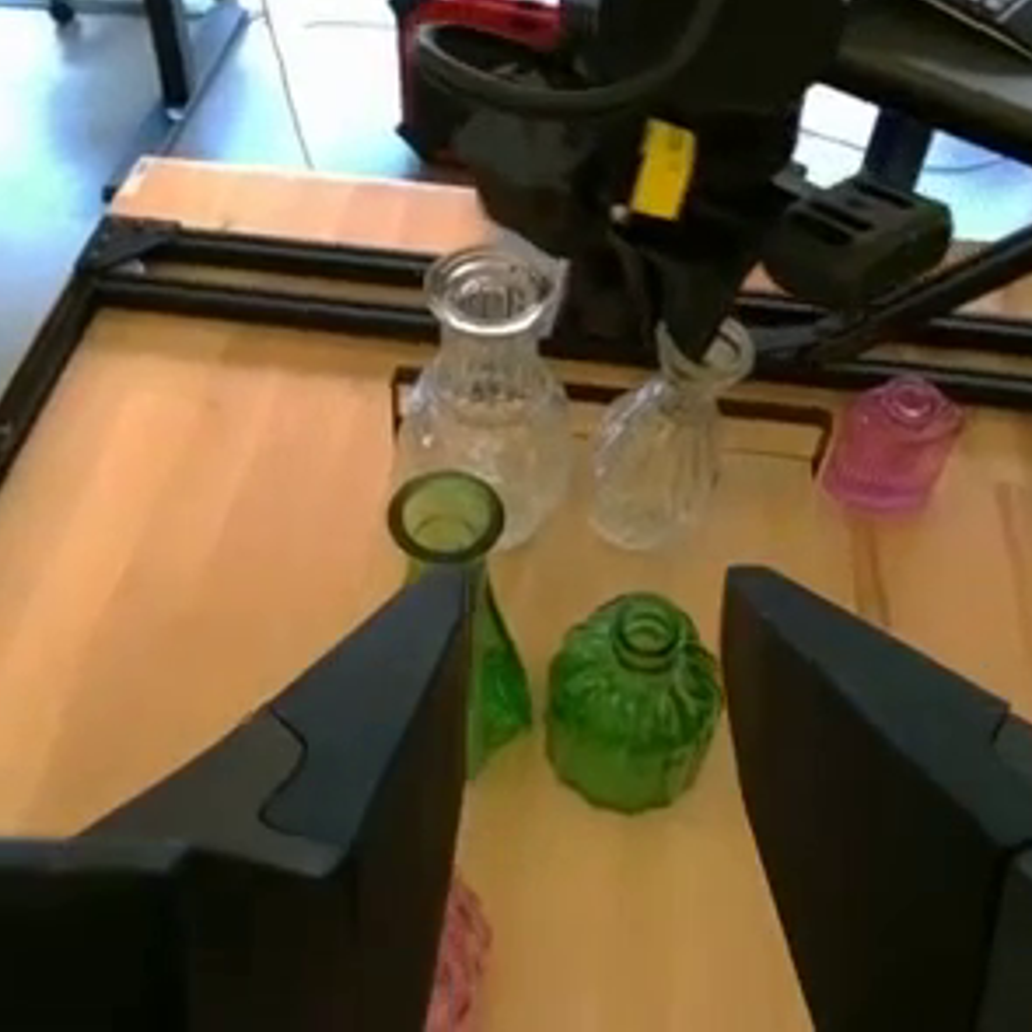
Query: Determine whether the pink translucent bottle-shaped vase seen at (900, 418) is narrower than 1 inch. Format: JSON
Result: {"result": false}
